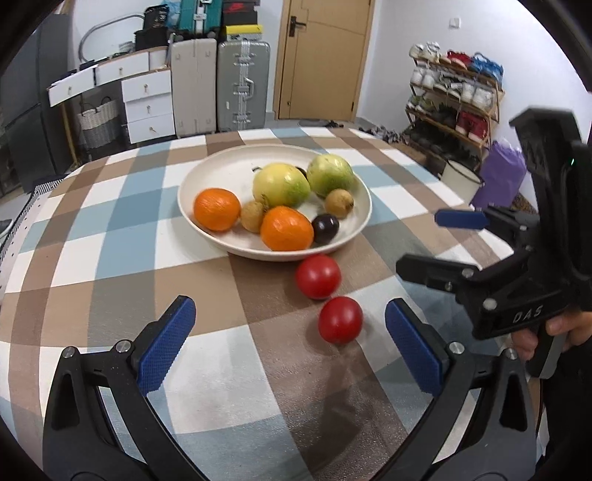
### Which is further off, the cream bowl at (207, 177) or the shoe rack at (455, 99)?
The shoe rack

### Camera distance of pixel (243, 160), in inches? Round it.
11 inches

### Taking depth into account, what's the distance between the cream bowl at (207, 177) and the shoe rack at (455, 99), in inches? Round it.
59 inches

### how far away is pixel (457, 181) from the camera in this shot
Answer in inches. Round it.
37 inches

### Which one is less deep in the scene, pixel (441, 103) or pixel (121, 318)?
Pixel (121, 318)

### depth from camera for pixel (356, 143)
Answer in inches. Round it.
17 inches

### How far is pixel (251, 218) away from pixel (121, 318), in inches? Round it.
5 inches

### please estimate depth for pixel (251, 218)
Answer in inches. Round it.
7 inches

